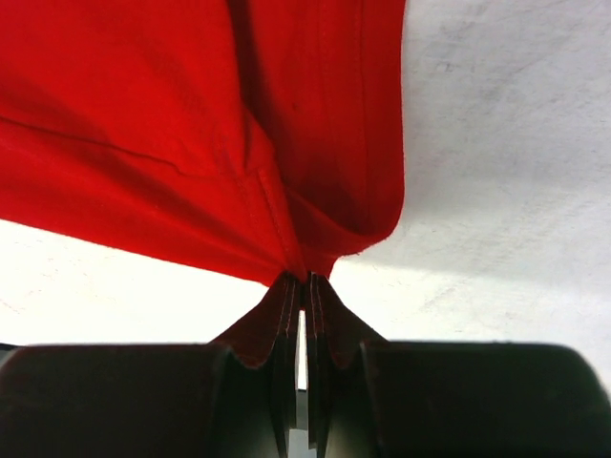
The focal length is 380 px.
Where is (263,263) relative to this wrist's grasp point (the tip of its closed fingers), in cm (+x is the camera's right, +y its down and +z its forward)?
(-1.5, -0.3, 1.3)

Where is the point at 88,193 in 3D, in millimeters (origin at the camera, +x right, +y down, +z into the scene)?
(-89, -14, 153)

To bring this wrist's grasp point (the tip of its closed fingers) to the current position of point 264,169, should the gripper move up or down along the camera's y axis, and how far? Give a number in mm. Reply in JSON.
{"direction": "up", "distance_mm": 38}

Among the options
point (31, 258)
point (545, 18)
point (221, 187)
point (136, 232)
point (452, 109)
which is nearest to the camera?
point (545, 18)

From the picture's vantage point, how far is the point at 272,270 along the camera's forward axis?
163 millimetres

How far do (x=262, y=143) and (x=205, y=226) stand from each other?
51mm

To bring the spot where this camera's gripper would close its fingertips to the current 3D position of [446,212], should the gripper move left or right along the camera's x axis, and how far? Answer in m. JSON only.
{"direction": "right", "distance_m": 0.058}

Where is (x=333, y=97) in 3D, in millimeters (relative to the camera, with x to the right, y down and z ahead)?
(8, -37, 105)

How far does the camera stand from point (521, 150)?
0.119 m

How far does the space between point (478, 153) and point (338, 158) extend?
0.046 meters

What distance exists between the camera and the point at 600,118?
10.8cm

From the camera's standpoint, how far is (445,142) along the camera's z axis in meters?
0.120

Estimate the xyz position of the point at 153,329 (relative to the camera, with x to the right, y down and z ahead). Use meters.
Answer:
(-0.109, 0.074, 0.271)

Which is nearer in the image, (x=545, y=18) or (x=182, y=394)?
(x=182, y=394)

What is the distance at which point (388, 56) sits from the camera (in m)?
0.098

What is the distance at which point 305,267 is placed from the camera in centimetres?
15.3

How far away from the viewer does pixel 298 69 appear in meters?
0.101

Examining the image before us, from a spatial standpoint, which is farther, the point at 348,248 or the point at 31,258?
the point at 31,258

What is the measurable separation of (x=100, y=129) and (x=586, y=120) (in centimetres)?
15.5

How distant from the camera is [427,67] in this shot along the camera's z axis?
0.103 m

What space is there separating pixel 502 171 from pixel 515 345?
0.110 m

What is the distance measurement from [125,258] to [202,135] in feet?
0.360

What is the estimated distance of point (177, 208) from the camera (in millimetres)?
150

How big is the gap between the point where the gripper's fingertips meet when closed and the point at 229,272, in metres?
0.042

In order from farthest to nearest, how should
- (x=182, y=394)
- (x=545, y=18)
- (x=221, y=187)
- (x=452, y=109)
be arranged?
(x=221, y=187), (x=452, y=109), (x=545, y=18), (x=182, y=394)

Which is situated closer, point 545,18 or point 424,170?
point 545,18

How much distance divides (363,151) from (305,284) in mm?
52
